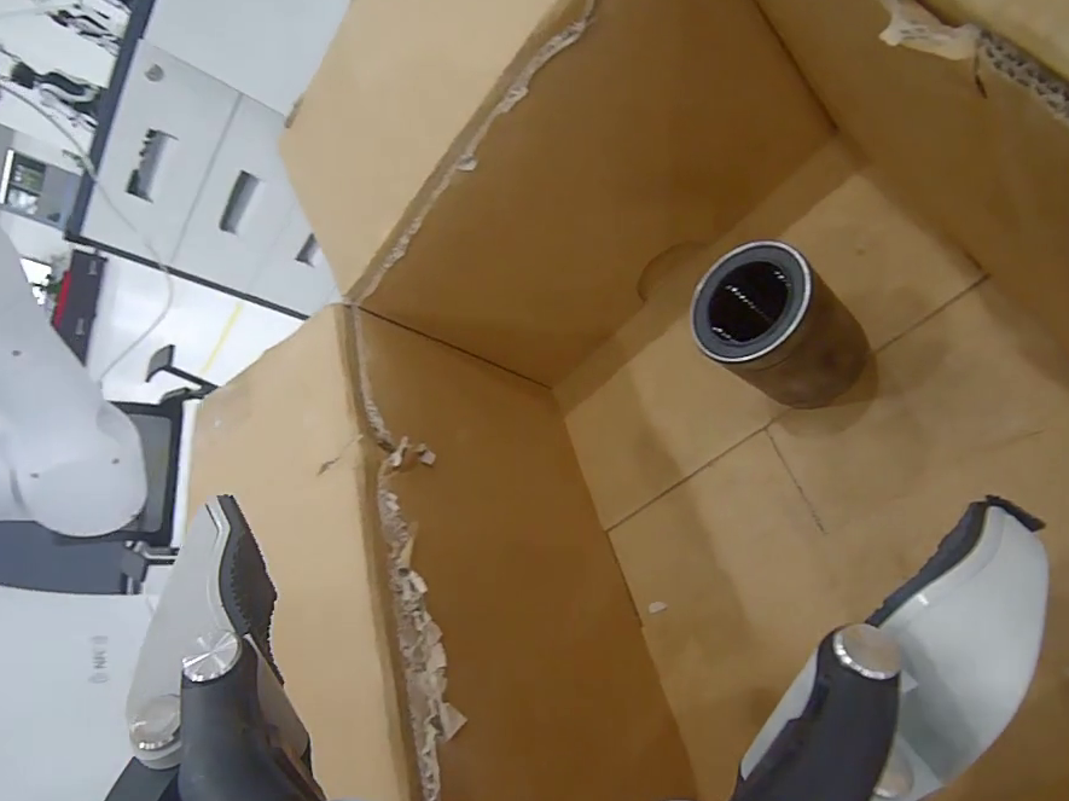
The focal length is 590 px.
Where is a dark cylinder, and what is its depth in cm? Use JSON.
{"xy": [736, 319], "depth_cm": 25.9}
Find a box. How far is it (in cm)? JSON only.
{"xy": [559, 558], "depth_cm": 30.5}
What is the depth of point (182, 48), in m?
0.748
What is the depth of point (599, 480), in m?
0.357
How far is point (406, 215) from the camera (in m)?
0.290
